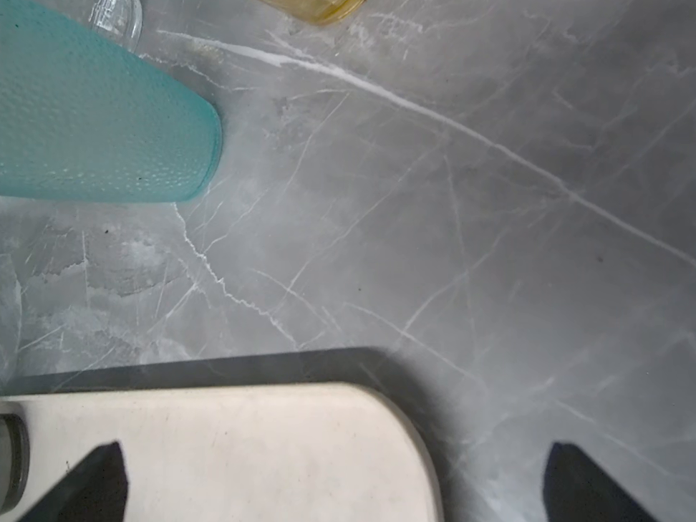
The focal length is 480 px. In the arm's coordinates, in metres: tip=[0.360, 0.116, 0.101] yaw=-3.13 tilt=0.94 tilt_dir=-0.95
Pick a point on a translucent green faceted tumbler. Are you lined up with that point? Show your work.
Translucent green faceted tumbler: at (49, 117)
Going straight down, the gripper lands at: (484, 411)
Offset right in the image ~ -0.123 m
Offset up in the image ~ 0.098 m
Image right, in the arm's axes = (cos(yaw), sin(yaw)) = (cos(-3.13), sin(-3.13)) = (-1.000, -0.012)
Image up, in the arm's axes = (-sin(yaw), cos(yaw)) = (0.012, -1.000)
Move = offset right * image right + offset up * image up = -0.123 * (-1.000, -0.012) + 0.098 * (0.012, -1.000) = (0.124, -0.097) m
Target = tip + move = (0.360, 0.116) + (0.124, -0.097) = (0.484, 0.019) m
Distance to move = sqrt(0.124**2 + (-0.097)**2) = 0.157 m
Lined up (within 0.02 m)? 0.157 >= 0.02, so no
